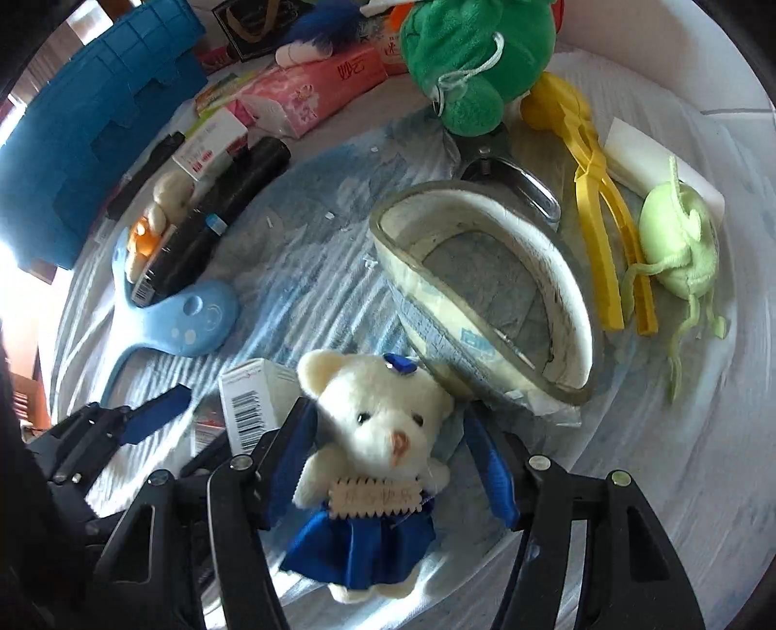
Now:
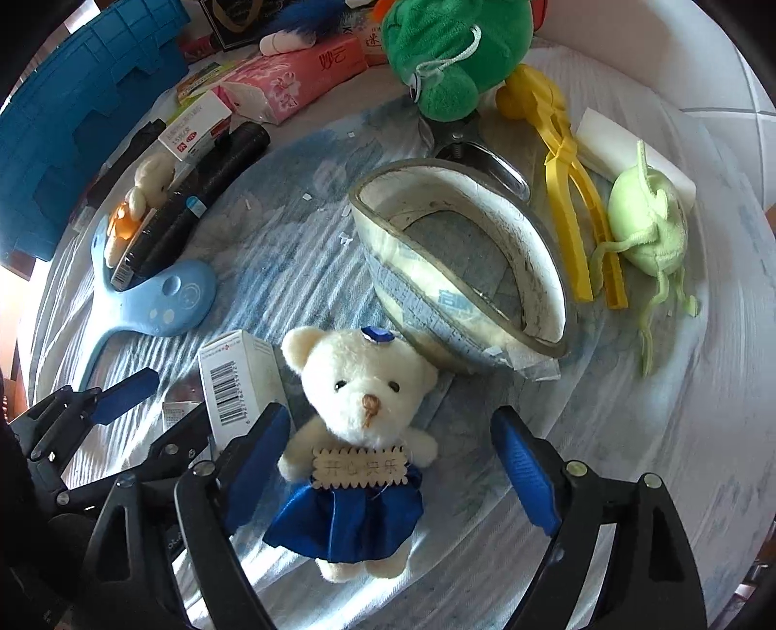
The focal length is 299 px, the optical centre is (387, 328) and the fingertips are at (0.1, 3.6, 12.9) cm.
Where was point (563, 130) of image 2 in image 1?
[592, 142]
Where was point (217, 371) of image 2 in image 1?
[238, 400]
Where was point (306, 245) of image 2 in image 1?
[329, 268]
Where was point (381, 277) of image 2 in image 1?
[404, 309]
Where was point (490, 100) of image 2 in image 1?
[515, 110]
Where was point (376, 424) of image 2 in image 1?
[403, 461]
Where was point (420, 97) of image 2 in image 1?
[443, 110]
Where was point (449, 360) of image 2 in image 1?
[469, 395]
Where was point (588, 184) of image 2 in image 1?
[618, 200]
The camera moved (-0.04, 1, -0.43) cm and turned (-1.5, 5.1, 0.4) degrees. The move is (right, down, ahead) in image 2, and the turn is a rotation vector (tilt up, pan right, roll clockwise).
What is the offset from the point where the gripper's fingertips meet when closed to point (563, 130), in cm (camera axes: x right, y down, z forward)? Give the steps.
In image 1: (592, 142)
Lens distortion: too large to triangulate
Depth by eye ≈ 13.8 cm
Right of the camera ≈ 11.6 cm
Down from the camera ≈ -13.1 cm
Offset = (right, down, depth) - fingertips = (11.6, -13.1, 13.8) - (0.1, 3.6, 12.9) = (11.5, -16.7, 0.9) cm
Is that point where the fingertips would close? no
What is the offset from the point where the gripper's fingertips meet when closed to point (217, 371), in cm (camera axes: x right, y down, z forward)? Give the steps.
In image 1: (238, 400)
Lens distortion: too large to triangulate
Depth by eye ≈ 12.0 cm
Right of the camera ≈ -7.8 cm
Down from the camera ≈ 2.0 cm
Offset = (right, down, depth) - fingertips = (-7.8, 2.0, 12.0) - (0.1, 3.6, 12.9) = (-7.9, -1.6, -0.9) cm
Is that point where the fingertips would close? no
